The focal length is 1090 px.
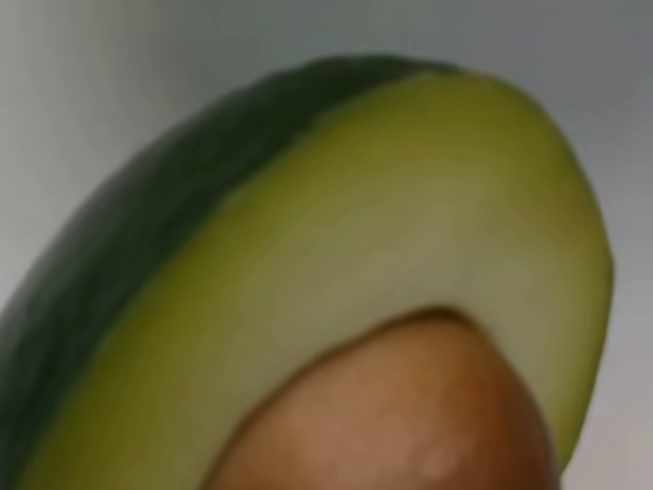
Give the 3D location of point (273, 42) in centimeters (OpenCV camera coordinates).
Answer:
(-0.8, -3.0, 15.9)

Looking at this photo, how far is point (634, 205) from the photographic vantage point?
17.4 centimetres

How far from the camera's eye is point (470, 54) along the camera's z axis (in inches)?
6.40

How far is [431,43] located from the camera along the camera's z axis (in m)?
0.161

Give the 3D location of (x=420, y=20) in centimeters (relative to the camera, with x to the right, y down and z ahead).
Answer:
(1.4, -3.3, 16.0)

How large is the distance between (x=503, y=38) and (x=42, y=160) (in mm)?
70

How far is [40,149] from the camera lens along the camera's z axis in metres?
0.160

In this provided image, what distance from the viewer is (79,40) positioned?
0.156m

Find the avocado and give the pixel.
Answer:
(293, 381)

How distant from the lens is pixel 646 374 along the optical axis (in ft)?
0.594

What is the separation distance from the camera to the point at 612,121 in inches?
6.65

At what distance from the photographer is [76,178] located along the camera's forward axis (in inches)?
6.35
